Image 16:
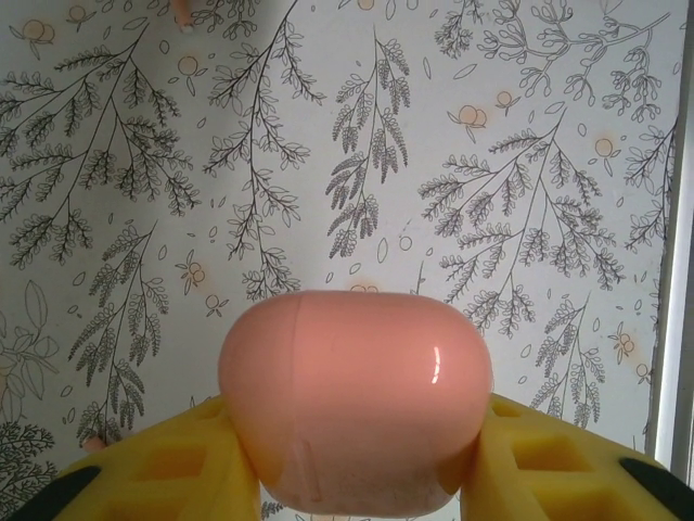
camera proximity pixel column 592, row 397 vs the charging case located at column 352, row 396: The charging case located at column 352, row 396
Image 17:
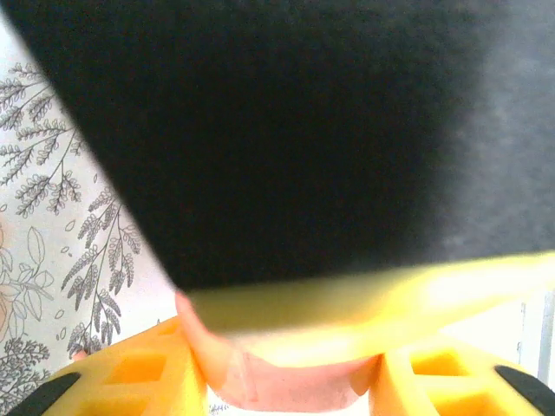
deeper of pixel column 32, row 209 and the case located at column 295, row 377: Pixel column 32, row 209
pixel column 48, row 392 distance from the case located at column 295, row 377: 44 millimeters
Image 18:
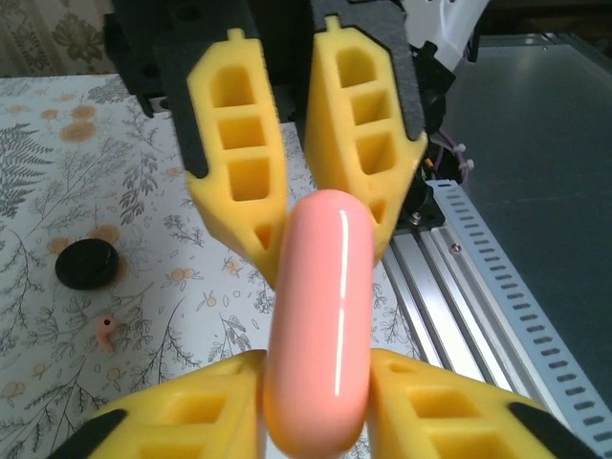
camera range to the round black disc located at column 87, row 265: 314 millimeters
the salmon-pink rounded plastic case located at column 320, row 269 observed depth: 75 millimeters
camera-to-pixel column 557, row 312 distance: 346 millimeters
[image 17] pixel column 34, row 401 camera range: 55 millimeters
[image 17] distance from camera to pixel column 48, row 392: 57 millimeters
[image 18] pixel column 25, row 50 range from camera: 544 millimeters
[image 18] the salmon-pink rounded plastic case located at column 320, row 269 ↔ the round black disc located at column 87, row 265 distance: 307 millimeters
